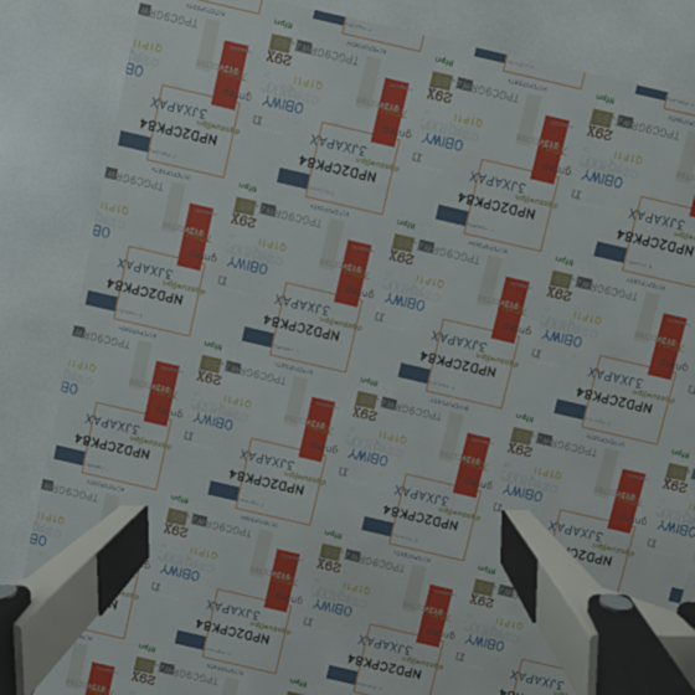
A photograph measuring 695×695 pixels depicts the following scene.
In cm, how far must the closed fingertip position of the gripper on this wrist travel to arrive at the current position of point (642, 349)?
11.6

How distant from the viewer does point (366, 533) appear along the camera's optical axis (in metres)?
0.180

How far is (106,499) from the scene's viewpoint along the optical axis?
0.180m

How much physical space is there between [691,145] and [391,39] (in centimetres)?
9.9

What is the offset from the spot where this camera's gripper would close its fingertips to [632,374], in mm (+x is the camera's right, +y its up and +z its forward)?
(96, 36, 44)

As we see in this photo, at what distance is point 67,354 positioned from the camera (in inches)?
7.01

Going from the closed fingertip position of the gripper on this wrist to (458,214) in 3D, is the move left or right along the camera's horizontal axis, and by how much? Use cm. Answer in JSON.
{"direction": "right", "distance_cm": 4.0}

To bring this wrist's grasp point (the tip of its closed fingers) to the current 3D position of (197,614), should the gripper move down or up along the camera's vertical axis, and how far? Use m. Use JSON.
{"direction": "down", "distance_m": 0.043}

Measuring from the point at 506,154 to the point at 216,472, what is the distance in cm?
13.6

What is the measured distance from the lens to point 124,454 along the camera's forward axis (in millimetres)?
179

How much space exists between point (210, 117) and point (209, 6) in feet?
0.109

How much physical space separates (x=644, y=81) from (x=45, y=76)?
0.186 meters

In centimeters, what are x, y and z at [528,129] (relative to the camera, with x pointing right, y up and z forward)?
(5.6, 6.8, 17.3)

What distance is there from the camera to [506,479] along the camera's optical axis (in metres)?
0.179

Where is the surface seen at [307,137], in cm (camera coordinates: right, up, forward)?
(-1.3, 6.6, 17.3)

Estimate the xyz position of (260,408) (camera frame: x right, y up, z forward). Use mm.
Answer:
(-28, -20, 178)

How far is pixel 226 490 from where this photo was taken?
0.180 meters

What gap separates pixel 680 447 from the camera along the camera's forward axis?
0.582 feet

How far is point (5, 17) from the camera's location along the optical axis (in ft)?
0.566

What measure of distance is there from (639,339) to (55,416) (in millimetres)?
188

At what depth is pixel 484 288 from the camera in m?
0.175
